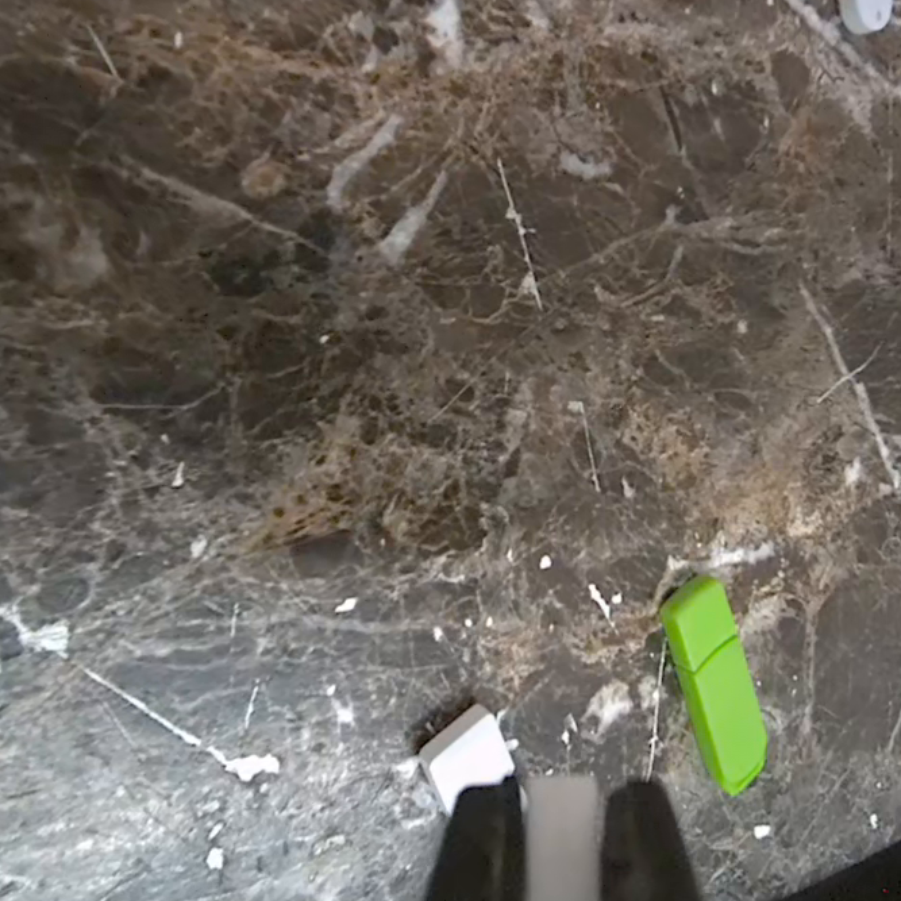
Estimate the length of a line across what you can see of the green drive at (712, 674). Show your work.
Actual span ≈ 6.3 cm
Endpoints: (683, 573), (745, 790)
Span in pixels = √((745 - 683)² + (790 - 573)²) = 226 px
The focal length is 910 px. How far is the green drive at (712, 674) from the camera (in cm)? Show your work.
Depth = focal length × actual span / span in pixels = 910 × 6.3 / 226 = 25.4 cm
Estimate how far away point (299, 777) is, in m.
0.19
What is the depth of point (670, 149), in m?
0.24
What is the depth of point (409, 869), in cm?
20.6
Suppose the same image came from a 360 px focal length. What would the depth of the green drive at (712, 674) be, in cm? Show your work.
Depth = focal length × actual span / span in pixels = 360 × 6.3 / 226 = 10.0 cm
